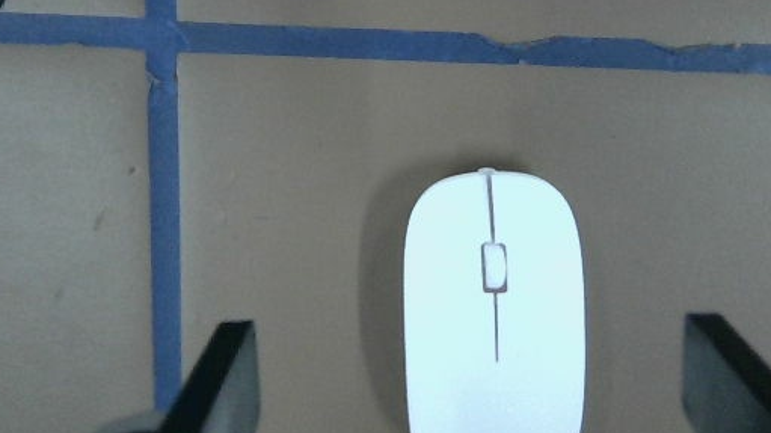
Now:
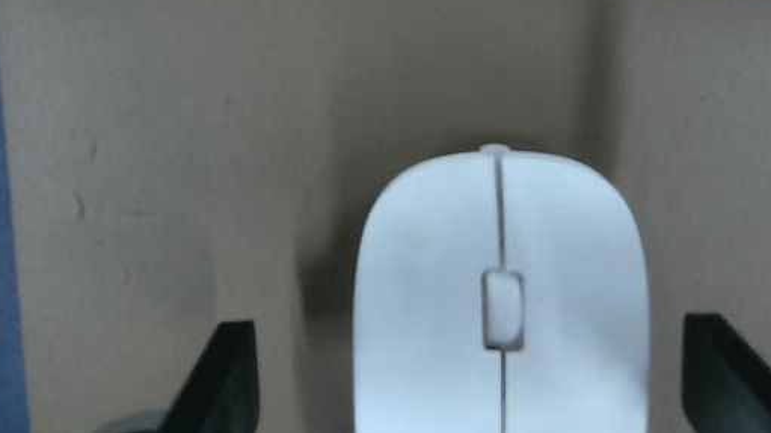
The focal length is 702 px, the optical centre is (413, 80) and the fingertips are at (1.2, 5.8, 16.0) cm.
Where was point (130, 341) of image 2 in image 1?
[252, 304]
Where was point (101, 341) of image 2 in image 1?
[233, 304]
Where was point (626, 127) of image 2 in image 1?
[567, 156]
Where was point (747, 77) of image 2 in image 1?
[640, 124]
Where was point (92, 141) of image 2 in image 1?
[235, 172]
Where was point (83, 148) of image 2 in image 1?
[229, 177]
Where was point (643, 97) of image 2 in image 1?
[576, 137]
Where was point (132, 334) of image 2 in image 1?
[253, 298]
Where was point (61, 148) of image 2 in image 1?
[214, 177]
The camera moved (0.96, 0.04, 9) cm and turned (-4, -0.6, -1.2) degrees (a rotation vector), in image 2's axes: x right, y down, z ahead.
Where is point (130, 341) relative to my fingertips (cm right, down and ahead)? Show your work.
Match in image 1: (252, 304)
Lens distortion: small
Without the rotation = (252, 304) rotated by (4, 0.6, 1.2) degrees = (259, 247)
Disparity in x = 259 - 130 = 129 px
Pixels from centre = 259 - 413 = -154 px
Depth = (focal length * move right - pixels from centre * move ahead) / disparity = (702 * 0.96 - (-154) * 9) / 129 = (673.92 - (-1386)) / 129 = 2059.92 / 129 = 16.0 cm
Right of the camera = (x - centre x) * depth / focal length = (130 - 413) * 16.0 / 702 = -6.5 cm
Down from the camera = (y - centre y) * depth / focal length = (341 - 80) * 16.0 / 702 = 5.9 cm
Offset = (right, down, depth) - fingertips = (-6.5, 5.9, 16.0) - (1.2, 5.8, 16.0) = (-7.7, 0.1, 0.0) cm
Between the fingers? no
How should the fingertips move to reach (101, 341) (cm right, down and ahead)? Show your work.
Match in image 1: (233, 304)
Lens distortion: small
Without the rotation = (233, 304) rotated by (4, 0.6, 1.2) degrees = (240, 247)
Disparity in x = 240 - 101 = 139 px
Pixels from centre = 240 - 413 = -173 px
Depth = (focal length * move right - pixels from centre * move ahead) / disparity = (702 * 0.96 - (-173) * 9) / 139 = (673.92 - (-1557)) / 139 = 2230.92 / 139 = 16.0 cm
Right of the camera = (x - centre x) * depth / focal length = (101 - 413) * 16.0 / 702 = -7.1 cm
Down from the camera = (y - centre y) * depth / focal length = (341 - 80) * 16.0 / 702 = 5.9 cm
Offset = (right, down, depth) - fingertips = (-7.1, 5.9, 16.0) - (1.2, 5.8, 16.0) = (-8.3, 0.1, 0.0) cm
Between the fingers? no
